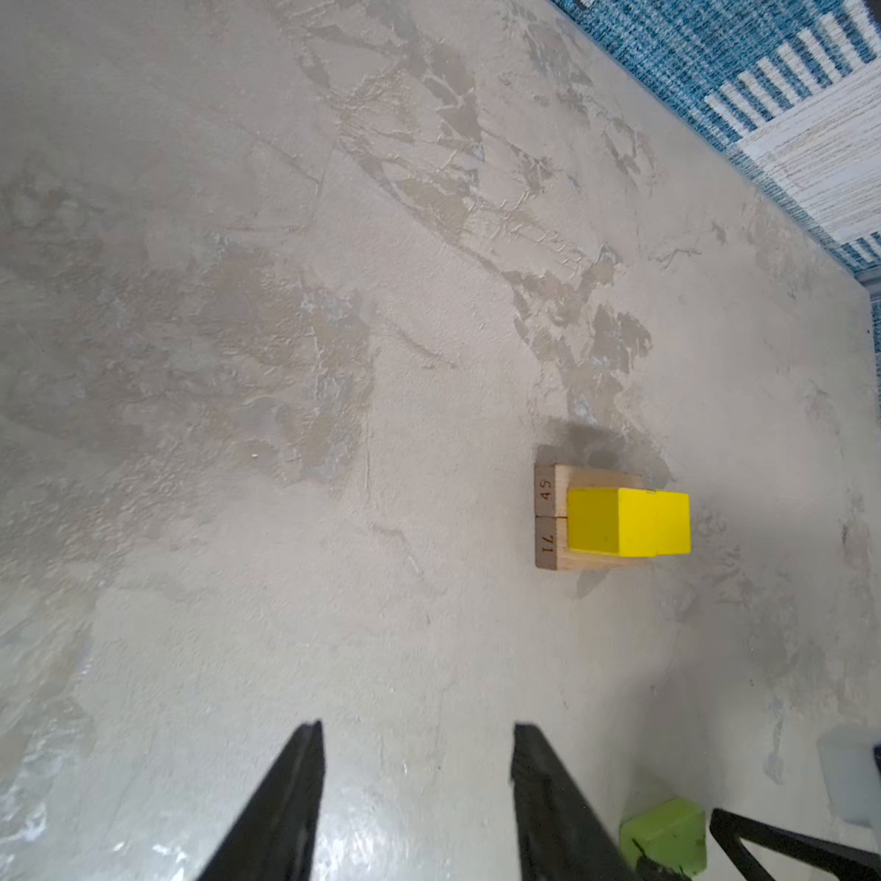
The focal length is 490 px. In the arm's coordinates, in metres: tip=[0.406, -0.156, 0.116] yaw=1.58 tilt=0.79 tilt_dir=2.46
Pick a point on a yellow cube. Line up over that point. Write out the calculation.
Yellow cube: pixel (620, 521)
Spot straight below the gripper: (260, 604)
Gap right in the image ~ 0.150 m
Gap up in the image ~ 0.025 m
Image right, in the arm's axes = (cos(yaw), sin(yaw)) = (cos(1.58), sin(1.58)) = (-0.009, 1.000)
Image up, in the arm's axes = (-sin(yaw), cos(yaw)) = (-1.000, -0.009)
Move = gap right * image right + gap up * image up = 0.150 * (-0.009, 1.000) + 0.025 * (-1.000, -0.009) = (-0.026, 0.150) m
Target = tip + move = (0.406, -0.156) + (-0.026, 0.150) = (0.380, -0.006) m
Distance to move = sqrt((-0.026)**2 + 0.150**2) = 0.152 m
Lined up before the move (within 0.02 m)? 0.152 >= 0.02, so no
